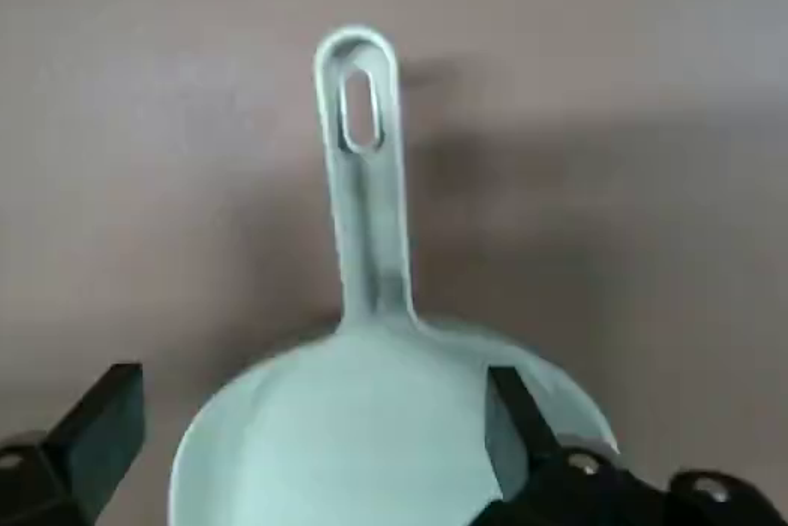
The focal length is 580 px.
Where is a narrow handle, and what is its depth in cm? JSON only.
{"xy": [365, 176], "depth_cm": 30.2}
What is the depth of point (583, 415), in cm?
27.7
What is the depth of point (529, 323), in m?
0.310
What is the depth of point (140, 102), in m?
0.307
